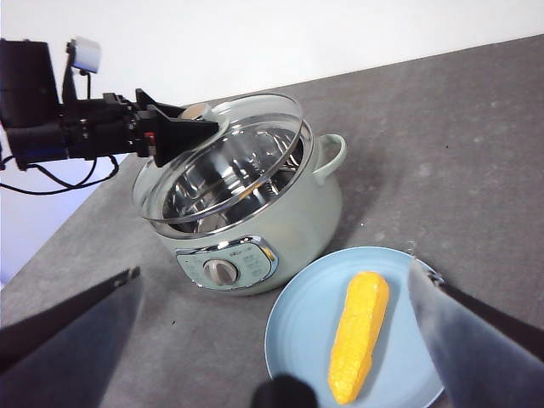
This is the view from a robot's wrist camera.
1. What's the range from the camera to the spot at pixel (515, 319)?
Roughly 9.7 cm.
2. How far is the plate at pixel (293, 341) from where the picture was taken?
The depth is 42.7 cm.
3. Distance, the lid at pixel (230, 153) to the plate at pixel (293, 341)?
I'd say 28.4 cm.
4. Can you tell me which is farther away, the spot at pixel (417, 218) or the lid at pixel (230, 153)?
The lid at pixel (230, 153), I'd say.
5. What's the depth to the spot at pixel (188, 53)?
It's 97.2 cm away.
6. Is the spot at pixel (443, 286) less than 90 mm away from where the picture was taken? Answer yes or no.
no
